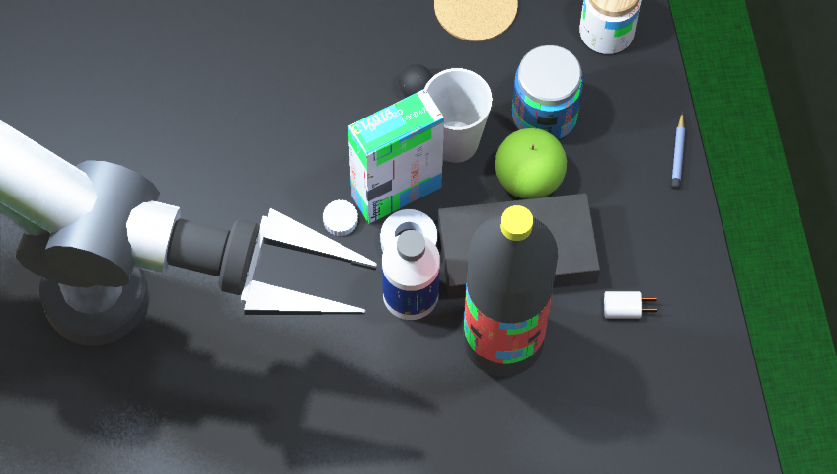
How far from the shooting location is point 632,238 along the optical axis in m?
2.392

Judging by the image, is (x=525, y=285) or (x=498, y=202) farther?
(x=498, y=202)

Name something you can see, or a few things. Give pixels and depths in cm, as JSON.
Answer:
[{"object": "cup", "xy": [461, 111], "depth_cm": 242.5}, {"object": "charger", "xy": [625, 304], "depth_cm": 233.8}]

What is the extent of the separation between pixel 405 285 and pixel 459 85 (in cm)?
25.6

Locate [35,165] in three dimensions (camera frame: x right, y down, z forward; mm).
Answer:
(-365, -68, 2054)

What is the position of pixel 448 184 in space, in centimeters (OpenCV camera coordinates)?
(3.4, -5.9, 241.8)

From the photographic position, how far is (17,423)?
2.299 meters

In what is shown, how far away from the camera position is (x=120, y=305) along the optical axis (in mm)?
2317

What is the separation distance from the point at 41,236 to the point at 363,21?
54.0 centimetres

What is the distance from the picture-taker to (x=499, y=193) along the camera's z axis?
2.413 metres

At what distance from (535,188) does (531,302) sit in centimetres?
24.8

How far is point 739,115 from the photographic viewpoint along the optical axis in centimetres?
324.8

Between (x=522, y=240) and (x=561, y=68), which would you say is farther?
(x=561, y=68)

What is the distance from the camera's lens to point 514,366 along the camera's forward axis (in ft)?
7.544

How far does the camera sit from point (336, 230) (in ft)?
7.807

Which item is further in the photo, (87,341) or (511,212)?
(87,341)

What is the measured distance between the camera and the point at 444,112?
7.948ft

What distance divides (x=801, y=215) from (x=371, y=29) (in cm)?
93.7
